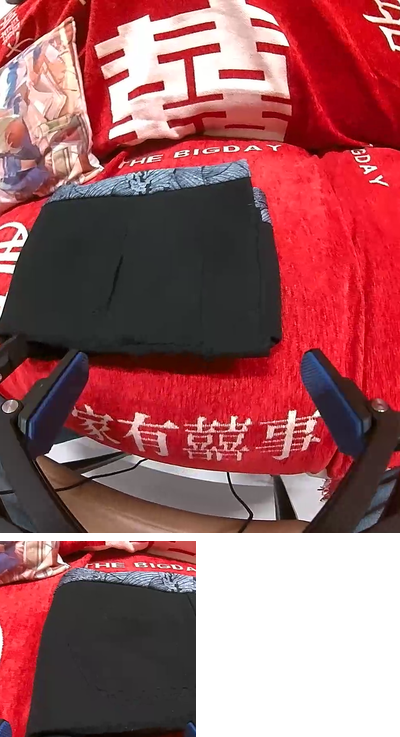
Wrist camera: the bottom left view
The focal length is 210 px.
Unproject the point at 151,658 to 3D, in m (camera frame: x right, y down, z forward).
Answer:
(0.049, 0.017, 0.186)

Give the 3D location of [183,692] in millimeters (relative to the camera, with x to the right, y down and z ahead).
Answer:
(75, 45, 166)

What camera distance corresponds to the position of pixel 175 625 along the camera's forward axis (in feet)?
0.687

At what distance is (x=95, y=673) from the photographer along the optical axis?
0.177 m

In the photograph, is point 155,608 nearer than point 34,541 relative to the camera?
Yes

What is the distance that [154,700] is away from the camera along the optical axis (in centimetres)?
16.3

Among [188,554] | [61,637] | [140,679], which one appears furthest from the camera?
[188,554]

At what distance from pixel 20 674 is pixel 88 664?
118mm

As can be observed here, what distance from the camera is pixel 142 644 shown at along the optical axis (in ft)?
0.638

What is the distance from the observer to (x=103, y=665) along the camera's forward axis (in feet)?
0.595

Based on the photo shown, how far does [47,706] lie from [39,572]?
0.314 meters

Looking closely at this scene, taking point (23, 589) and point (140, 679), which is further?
point (23, 589)

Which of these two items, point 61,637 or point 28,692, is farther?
point 28,692

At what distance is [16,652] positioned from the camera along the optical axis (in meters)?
0.273

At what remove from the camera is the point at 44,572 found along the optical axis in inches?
15.84

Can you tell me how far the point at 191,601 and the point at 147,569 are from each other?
22.0cm

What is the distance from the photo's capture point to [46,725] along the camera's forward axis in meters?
0.151

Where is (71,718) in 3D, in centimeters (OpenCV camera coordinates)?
(-2.1, 6.2, 15.4)

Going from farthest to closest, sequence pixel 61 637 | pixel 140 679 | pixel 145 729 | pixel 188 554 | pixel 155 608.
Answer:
pixel 188 554 → pixel 155 608 → pixel 61 637 → pixel 140 679 → pixel 145 729

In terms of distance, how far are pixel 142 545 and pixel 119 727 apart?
0.431m

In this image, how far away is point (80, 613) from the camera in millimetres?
214

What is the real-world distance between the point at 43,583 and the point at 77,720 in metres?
0.313

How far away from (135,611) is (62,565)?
0.268 meters
